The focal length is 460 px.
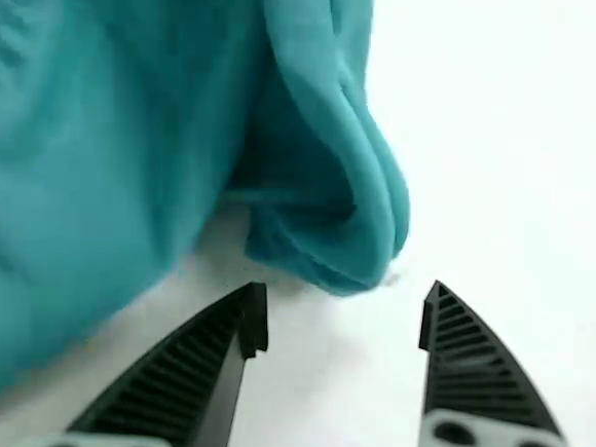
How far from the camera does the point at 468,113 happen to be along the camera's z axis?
22.7 centimetres

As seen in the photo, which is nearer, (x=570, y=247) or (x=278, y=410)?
(x=278, y=410)

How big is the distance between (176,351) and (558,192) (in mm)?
204

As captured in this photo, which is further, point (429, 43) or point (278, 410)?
point (429, 43)

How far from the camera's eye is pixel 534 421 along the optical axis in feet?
0.255

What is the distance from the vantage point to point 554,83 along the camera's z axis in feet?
0.781

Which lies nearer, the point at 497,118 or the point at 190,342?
the point at 190,342

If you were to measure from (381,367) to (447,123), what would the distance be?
0.118 metres

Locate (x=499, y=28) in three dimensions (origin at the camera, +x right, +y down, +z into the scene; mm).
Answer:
(103, -100, 239)

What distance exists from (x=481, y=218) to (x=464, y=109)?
2.13 inches

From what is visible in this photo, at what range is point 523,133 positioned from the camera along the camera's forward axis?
0.230 meters

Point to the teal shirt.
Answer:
[118,127]

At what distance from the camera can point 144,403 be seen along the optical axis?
8.5 cm

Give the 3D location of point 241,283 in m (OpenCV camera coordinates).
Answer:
(-0.024, 0.025, 0.196)

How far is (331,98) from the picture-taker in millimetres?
124

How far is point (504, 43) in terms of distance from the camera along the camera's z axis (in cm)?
23.7

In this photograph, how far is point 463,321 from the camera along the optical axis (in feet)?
0.354

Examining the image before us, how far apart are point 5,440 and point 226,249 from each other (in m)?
0.107
